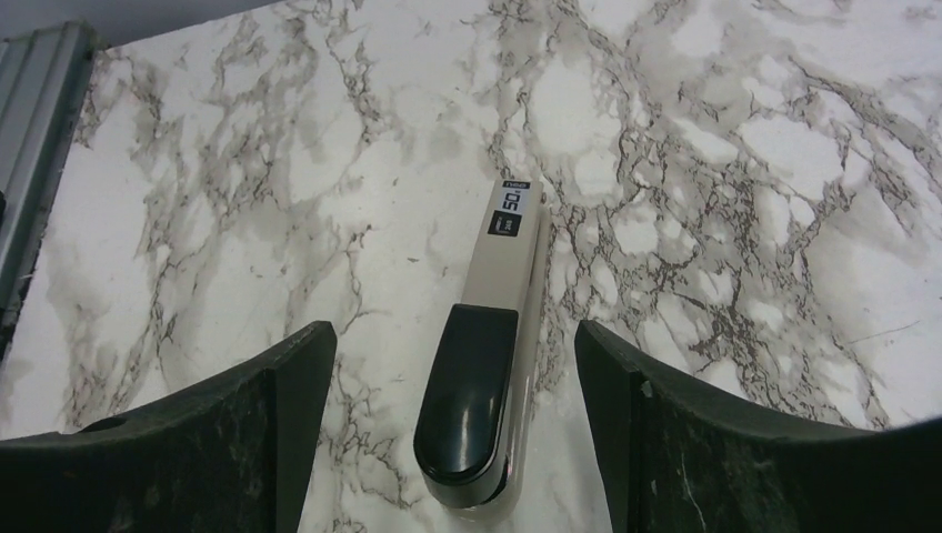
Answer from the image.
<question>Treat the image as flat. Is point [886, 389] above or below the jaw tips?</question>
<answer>Below</answer>
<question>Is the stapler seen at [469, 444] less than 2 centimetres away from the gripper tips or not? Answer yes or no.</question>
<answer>No</answer>
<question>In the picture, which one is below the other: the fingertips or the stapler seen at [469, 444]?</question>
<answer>The stapler seen at [469, 444]</answer>
